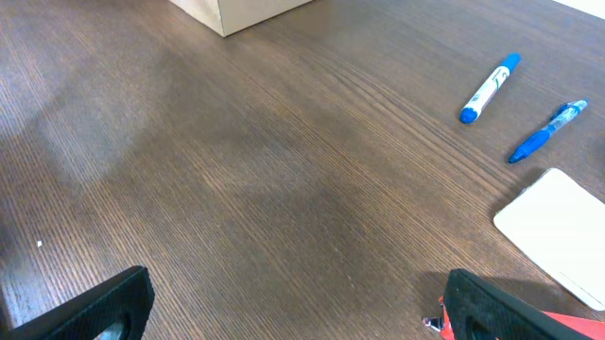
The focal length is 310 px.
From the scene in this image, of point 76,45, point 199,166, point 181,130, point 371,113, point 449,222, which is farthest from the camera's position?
point 76,45

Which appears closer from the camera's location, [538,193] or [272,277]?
[272,277]

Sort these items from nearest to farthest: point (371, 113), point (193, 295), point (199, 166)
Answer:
point (193, 295) → point (199, 166) → point (371, 113)

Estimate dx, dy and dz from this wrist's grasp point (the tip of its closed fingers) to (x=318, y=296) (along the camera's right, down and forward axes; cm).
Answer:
(1.2, 4.7, 10.2)

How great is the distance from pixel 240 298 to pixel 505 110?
31.0 cm

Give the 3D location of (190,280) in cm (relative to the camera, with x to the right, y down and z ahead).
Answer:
(-7.1, 7.3, 19.9)

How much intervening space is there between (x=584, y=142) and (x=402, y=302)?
0.253m

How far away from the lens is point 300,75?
332mm

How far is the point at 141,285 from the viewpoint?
8.9 cm

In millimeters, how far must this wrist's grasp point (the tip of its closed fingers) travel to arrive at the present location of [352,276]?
122

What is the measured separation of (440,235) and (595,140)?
206 mm

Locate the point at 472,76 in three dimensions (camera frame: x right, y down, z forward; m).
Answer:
(0.196, -0.106, 0.346)

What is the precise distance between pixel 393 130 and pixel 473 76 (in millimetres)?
139

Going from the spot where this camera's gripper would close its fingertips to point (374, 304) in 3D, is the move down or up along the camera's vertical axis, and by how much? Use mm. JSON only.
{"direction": "down", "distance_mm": 52}

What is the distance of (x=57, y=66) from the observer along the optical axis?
1.066ft

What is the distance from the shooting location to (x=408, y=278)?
0.678ft

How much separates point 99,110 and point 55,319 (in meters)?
0.281

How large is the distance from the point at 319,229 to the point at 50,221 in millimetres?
195

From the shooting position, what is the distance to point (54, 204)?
0.748 ft

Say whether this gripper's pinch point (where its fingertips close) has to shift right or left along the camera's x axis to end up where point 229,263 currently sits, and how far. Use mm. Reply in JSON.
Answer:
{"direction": "left", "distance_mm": 48}

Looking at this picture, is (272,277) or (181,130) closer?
(272,277)

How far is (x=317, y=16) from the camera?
41.0 centimetres

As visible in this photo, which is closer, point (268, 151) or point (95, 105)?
point (268, 151)

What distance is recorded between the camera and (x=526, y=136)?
0.292 metres

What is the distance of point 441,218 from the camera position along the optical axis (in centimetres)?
23.5

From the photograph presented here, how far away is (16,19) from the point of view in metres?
0.376

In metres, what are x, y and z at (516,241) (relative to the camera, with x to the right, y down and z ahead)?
(0.157, 0.052, 0.220)
